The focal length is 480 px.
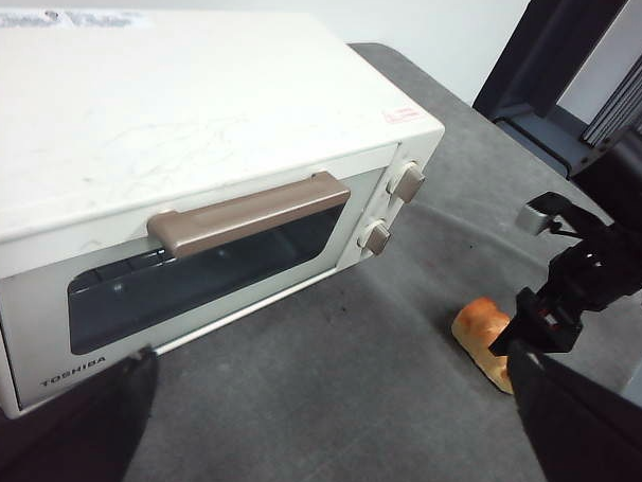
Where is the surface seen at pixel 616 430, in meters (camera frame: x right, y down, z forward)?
(0.048, 0.031, 0.078)

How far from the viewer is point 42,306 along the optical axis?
0.266m

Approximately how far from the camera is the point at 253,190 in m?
0.305

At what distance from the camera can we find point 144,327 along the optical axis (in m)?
0.352

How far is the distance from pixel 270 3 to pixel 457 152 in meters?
0.432

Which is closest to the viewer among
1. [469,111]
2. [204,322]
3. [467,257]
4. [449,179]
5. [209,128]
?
[209,128]

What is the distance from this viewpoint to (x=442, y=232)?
2.202ft

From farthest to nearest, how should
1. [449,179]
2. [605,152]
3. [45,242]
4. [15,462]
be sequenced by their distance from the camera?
1. [449,179]
2. [605,152]
3. [45,242]
4. [15,462]

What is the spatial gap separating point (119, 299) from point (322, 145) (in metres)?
0.169

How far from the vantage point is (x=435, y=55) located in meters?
1.339

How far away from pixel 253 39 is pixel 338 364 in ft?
1.014

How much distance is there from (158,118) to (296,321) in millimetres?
252

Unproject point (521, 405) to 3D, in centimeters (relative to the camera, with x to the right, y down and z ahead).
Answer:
(4.6, 3.8, 11.0)

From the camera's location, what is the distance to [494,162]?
872 millimetres

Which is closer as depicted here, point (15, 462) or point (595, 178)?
point (15, 462)

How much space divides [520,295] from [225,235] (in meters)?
0.307

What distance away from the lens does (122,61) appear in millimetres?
338

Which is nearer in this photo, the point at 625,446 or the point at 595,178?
the point at 625,446

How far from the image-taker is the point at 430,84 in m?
1.035

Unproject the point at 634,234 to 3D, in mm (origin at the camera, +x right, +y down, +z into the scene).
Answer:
(244, -5, 370)

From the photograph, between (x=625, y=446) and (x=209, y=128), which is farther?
(x=209, y=128)

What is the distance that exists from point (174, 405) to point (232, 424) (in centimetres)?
4.9

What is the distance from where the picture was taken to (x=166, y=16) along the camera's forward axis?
41.0cm
